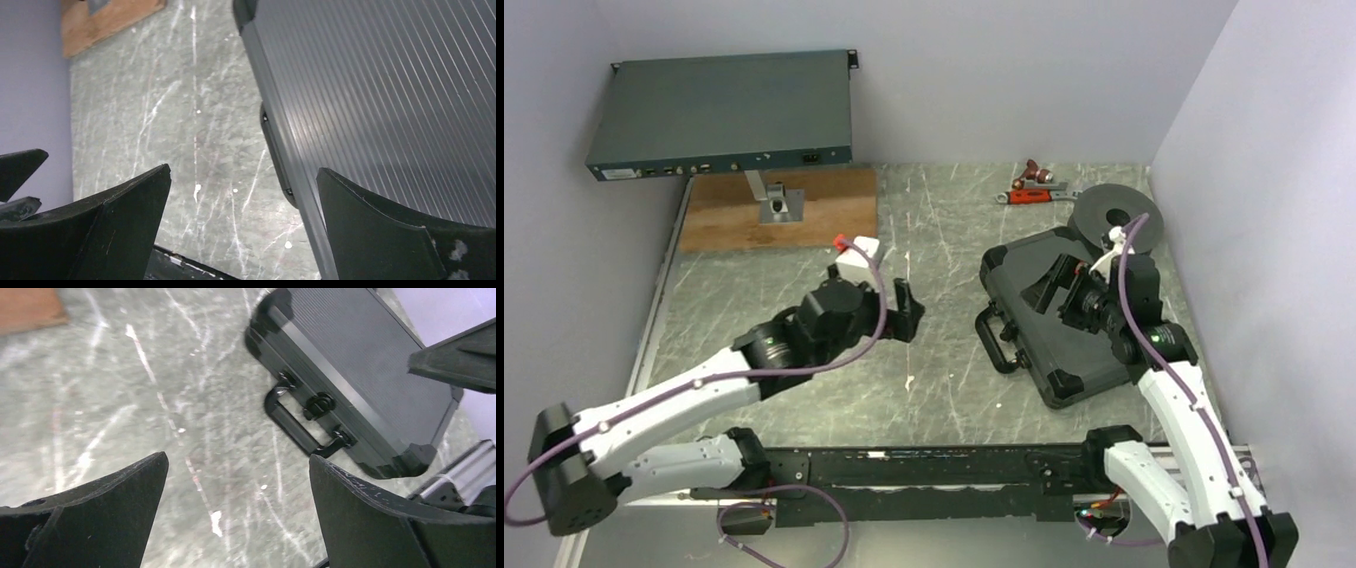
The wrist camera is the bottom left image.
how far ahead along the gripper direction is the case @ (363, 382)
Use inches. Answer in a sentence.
The forward distance from the fingertips along the gripper's pointing direction to the case @ (363, 382) is 7.6 inches.

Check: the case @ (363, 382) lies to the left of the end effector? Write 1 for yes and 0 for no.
0

